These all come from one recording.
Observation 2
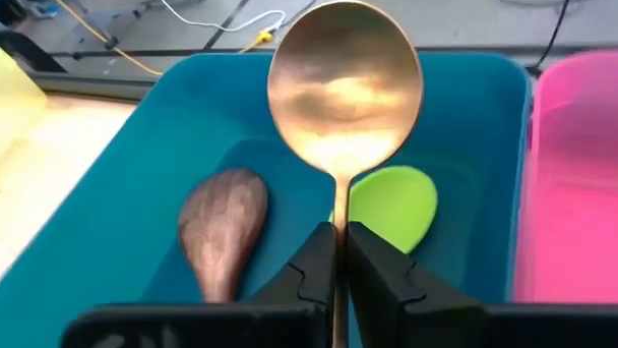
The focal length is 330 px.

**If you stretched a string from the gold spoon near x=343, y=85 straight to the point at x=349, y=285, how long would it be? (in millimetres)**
around 63 mm

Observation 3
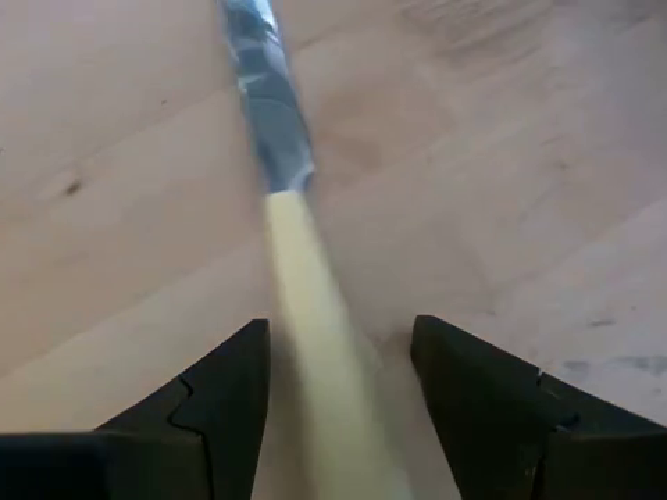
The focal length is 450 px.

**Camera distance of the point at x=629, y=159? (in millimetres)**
around 130 mm

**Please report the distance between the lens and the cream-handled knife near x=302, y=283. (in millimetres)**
around 112 mm

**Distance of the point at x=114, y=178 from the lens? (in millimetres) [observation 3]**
around 119 mm

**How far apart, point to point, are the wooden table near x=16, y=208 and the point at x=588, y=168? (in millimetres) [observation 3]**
around 156 mm

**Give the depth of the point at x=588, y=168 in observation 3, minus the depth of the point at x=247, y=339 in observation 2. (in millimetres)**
93 mm

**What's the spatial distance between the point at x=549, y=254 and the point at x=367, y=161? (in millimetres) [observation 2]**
around 105 mm

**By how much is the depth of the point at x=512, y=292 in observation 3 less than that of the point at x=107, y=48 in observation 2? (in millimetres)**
2425 mm

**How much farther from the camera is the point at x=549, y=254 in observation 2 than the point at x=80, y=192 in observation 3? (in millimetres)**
30 mm

